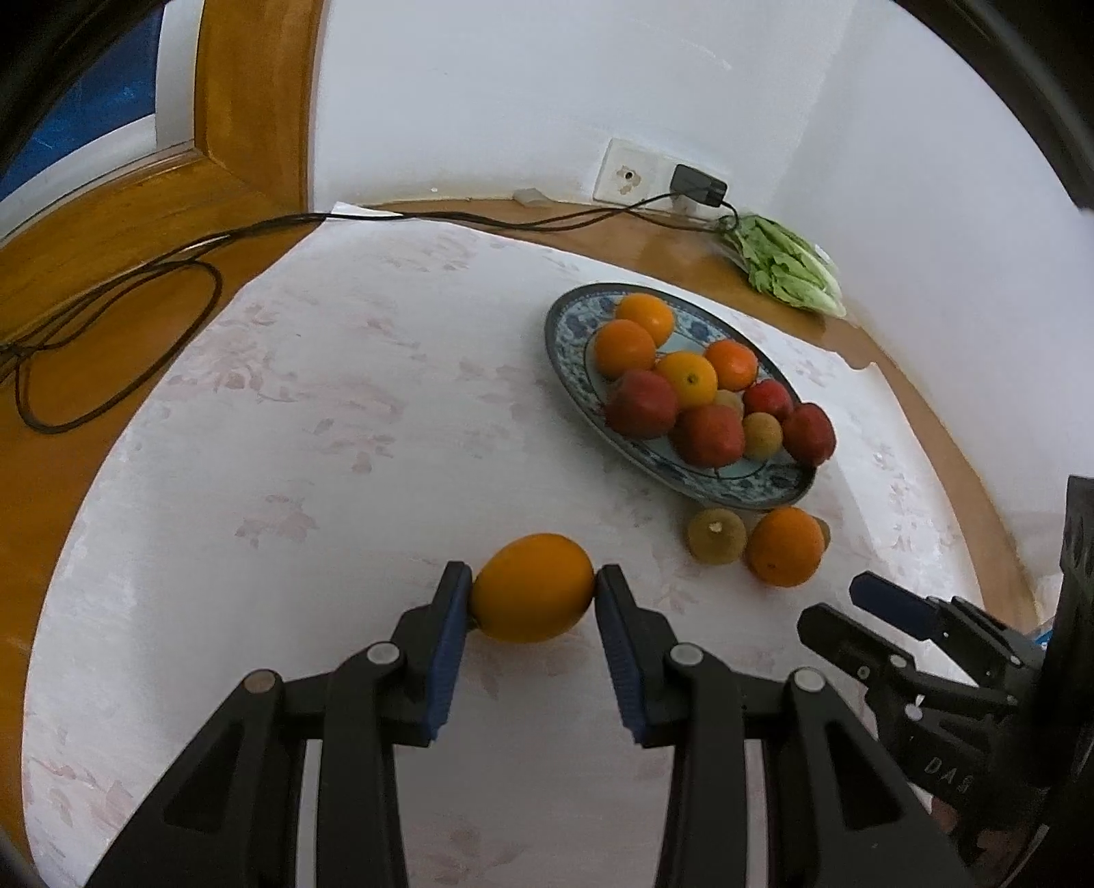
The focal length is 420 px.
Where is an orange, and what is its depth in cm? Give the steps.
Position in the image: (533, 590)
Endpoints: (472, 588), (593, 588)
Size in the image = 593 - 472 = 121 px
Actual size ~ 3.4 cm
Depth = focal length * actual size / size in the image = 420 * 3.4 / 121 = 11.8 cm
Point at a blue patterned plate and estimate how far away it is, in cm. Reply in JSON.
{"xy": [777, 482], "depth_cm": 19.3}
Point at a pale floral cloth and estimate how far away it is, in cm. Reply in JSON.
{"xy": [370, 421], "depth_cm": 16.7}
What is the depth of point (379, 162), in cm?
29.3
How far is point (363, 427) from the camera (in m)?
0.16
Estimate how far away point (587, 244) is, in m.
0.35
